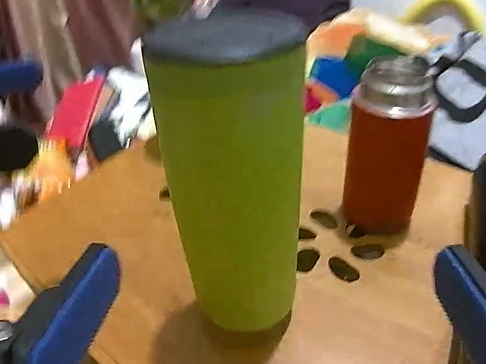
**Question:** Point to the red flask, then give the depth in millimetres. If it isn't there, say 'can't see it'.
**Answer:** (386, 147), 261 mm

